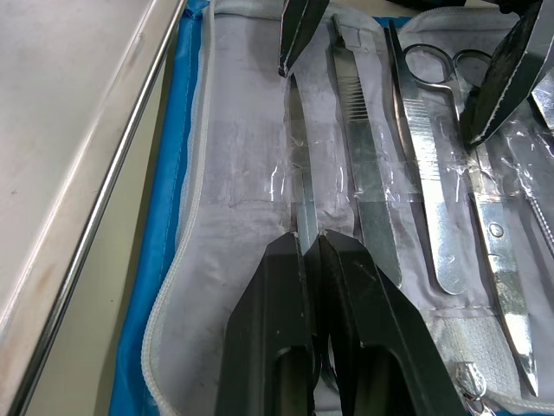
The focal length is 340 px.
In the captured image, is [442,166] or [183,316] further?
[442,166]

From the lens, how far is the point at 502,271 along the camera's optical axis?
0.340 feet

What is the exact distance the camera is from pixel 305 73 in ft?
0.449

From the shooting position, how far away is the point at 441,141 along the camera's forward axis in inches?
4.93

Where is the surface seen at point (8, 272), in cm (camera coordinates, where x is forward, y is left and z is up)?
(10.9, 8.8, -2.2)

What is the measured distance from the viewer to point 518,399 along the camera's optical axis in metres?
0.088

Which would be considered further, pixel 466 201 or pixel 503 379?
pixel 466 201

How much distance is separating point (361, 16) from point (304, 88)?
0.050m

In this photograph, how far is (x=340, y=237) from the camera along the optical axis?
0.297 ft

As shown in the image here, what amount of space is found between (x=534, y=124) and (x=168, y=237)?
0.472 ft

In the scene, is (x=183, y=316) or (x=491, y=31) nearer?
(x=183, y=316)

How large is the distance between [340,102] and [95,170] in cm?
9.5

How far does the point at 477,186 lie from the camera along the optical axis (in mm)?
117

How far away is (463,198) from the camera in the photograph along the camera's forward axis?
0.376ft

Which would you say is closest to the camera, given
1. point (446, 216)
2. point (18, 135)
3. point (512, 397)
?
point (512, 397)

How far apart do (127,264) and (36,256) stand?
0.029 m

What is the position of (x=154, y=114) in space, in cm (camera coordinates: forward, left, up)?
(13.7, 5.0, 3.7)

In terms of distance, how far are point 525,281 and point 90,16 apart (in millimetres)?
218

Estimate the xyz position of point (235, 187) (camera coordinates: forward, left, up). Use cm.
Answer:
(11.1, 1.4, 0.6)

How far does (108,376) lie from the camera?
94mm

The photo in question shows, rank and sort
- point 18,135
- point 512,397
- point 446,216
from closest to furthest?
point 512,397 < point 446,216 < point 18,135

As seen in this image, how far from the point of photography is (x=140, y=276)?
0.095 m

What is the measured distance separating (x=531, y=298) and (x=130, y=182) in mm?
137
